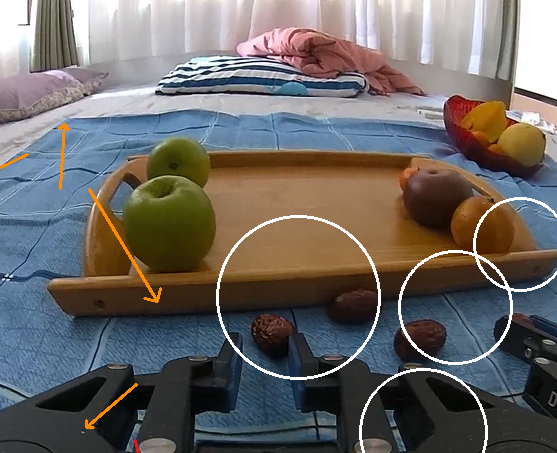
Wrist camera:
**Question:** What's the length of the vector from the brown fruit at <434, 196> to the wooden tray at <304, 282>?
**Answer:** ~6.1 inches

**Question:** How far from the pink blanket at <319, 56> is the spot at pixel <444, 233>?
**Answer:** ~39.7 inches

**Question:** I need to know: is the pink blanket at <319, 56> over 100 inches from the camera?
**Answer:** No

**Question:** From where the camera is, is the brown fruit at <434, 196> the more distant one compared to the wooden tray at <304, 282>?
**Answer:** Yes

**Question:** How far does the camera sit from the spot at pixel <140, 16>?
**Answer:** ~57.2 inches

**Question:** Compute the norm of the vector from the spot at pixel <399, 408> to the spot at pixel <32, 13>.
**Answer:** ~74.2 inches

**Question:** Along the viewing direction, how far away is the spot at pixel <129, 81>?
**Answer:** ~62.3 inches

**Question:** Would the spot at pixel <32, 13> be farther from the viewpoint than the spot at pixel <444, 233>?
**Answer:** Yes

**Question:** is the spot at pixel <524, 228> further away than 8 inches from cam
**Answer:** Yes

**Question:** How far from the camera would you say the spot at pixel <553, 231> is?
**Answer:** ~12.7 inches

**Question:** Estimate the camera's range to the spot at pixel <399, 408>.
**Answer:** ~3.4 inches

